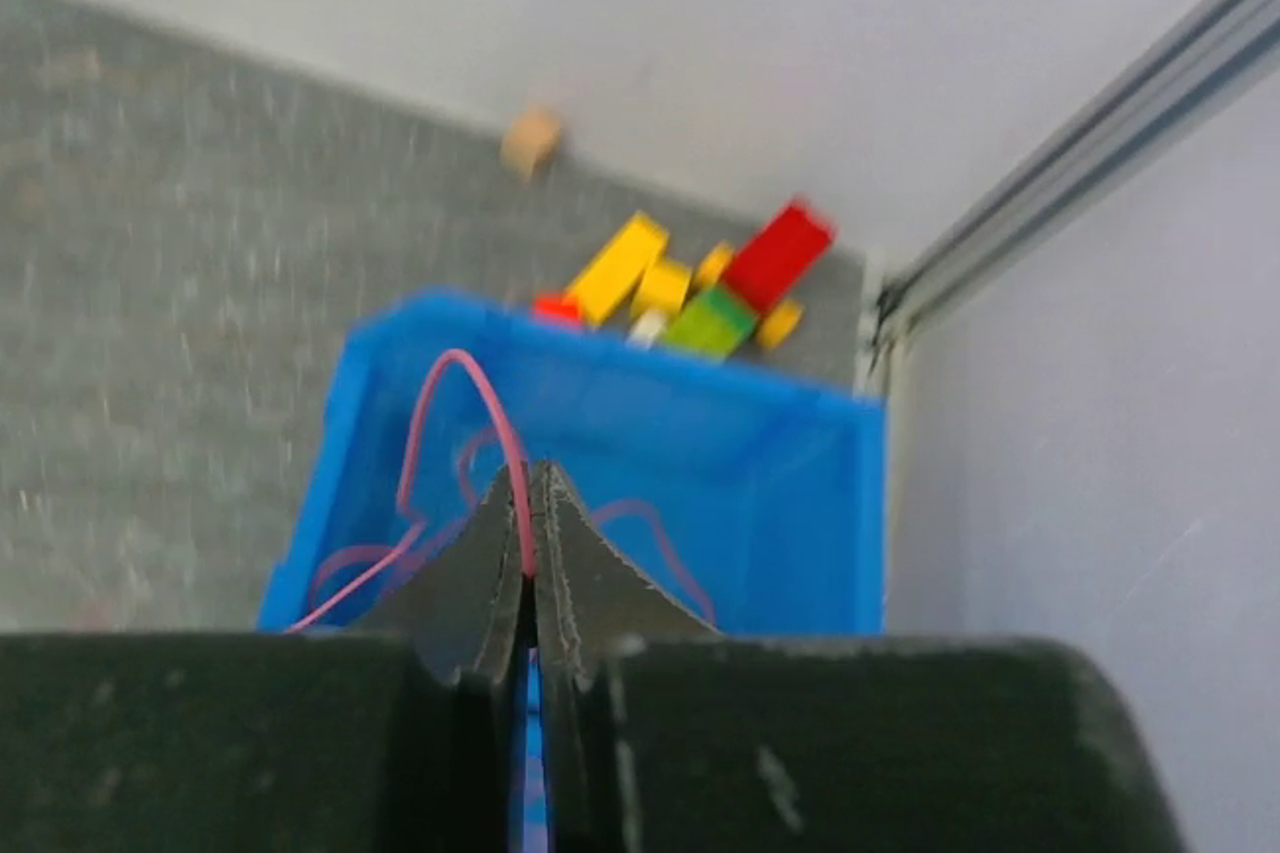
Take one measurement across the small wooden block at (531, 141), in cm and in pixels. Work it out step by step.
True size ~ 4.1 cm
Endpoints: (512, 168), (554, 113)
Apparent size = sqrt((554 - 512)**2 + (168 - 113)**2) = 69 px
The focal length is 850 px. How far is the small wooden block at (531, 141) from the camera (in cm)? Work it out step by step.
Distance from the camera = focal length * true size / apparent size = 850 * 4.1 / 69 = 50.5 cm
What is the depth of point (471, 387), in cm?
41.0
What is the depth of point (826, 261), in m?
0.54
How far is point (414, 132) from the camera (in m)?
0.52
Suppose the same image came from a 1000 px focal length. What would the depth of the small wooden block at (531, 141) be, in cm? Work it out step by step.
Distance from the camera = focal length * true size / apparent size = 1000 * 4.1 / 69 = 59.4 cm
